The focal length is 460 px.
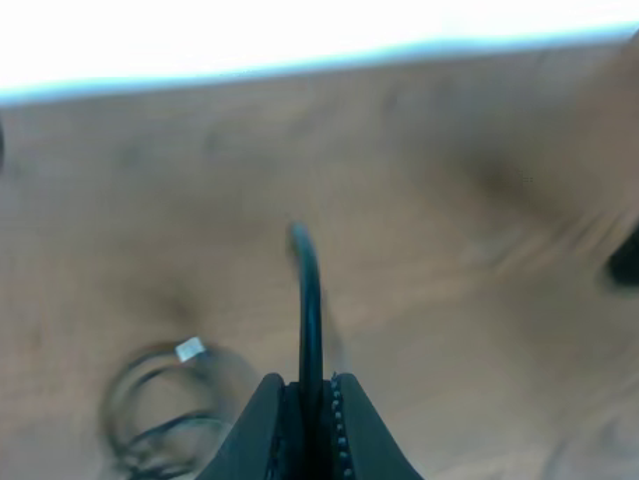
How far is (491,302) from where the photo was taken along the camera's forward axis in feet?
1.71

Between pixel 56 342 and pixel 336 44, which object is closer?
pixel 56 342

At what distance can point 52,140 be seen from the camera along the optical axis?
46.9 centimetres

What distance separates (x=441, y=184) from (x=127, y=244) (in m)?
0.37

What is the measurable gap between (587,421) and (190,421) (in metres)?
0.42

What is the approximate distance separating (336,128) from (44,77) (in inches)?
13.00

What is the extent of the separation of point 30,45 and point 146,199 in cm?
18.5

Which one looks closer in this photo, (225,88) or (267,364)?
(267,364)

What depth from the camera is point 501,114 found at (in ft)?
2.10

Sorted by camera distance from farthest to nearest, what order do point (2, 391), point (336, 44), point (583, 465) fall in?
1. point (336, 44)
2. point (583, 465)
3. point (2, 391)

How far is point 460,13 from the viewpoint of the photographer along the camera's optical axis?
608 mm

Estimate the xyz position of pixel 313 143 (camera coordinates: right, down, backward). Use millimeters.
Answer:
(-7, -116, -546)

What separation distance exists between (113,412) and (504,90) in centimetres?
63.8

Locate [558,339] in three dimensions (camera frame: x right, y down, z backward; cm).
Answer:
(27.5, 11.4, -52.4)

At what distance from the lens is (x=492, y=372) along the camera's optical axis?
48.8 centimetres

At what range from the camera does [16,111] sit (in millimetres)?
472

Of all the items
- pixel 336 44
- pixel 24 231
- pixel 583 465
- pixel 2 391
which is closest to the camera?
pixel 2 391

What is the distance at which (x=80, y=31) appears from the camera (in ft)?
1.45

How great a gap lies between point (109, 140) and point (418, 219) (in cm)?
35.8

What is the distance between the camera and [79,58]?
472 millimetres

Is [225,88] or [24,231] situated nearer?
[24,231]

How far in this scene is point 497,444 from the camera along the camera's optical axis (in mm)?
459

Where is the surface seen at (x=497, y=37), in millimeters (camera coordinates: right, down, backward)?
(269, -308, -689)
